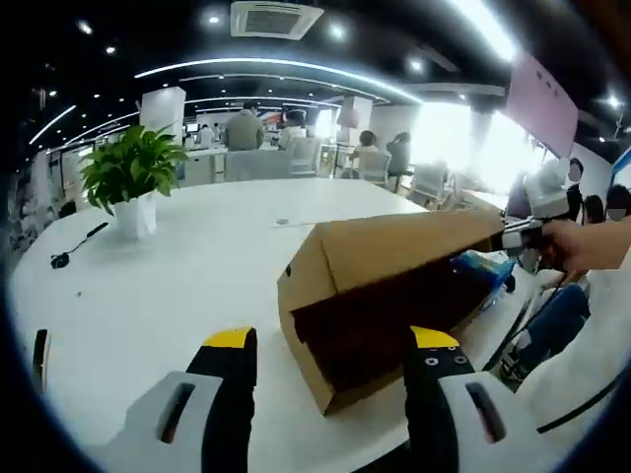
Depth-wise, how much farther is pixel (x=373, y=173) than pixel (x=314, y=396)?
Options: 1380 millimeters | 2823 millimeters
2823 millimeters
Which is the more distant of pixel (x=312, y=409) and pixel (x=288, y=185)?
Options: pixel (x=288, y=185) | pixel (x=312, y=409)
pixel (x=288, y=185)
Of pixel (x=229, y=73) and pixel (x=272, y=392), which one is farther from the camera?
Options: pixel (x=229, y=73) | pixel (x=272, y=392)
pixel (x=229, y=73)
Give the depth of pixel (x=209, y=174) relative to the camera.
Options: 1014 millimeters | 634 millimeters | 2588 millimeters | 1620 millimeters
2588 millimeters
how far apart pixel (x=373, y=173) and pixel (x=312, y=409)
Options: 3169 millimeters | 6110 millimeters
3169 millimeters
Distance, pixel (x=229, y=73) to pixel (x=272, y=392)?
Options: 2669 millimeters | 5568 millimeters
5568 millimeters
